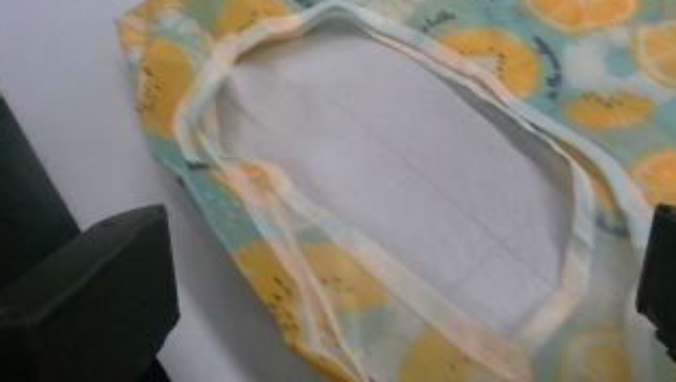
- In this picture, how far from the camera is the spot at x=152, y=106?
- Depth: 13.6 cm.
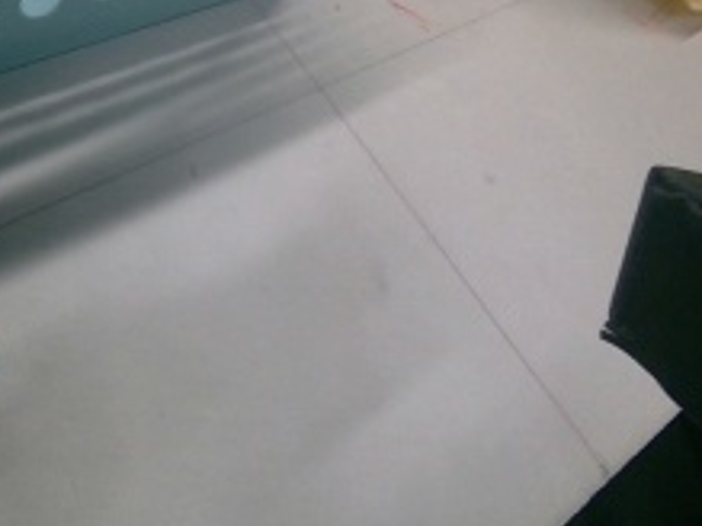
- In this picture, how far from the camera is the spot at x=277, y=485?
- Depth: 13.2 cm.
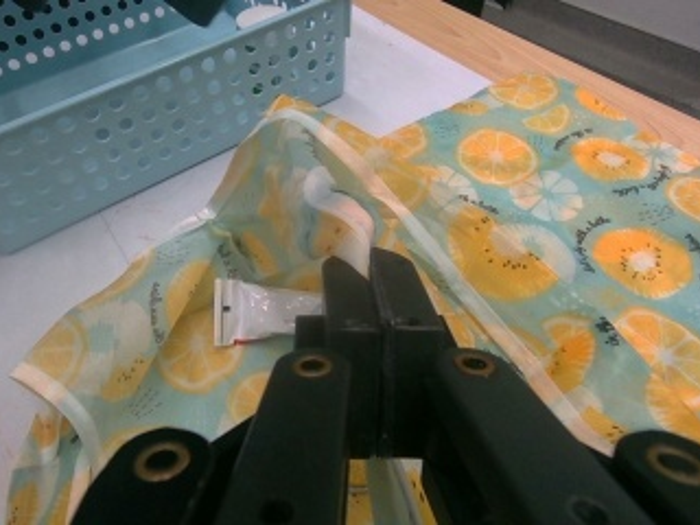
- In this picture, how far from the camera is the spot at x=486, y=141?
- Depth: 32.8 cm.
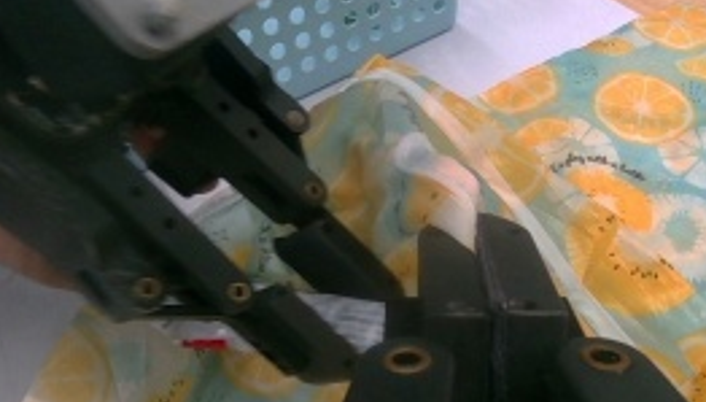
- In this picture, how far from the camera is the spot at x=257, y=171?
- Depth: 17.1 cm.
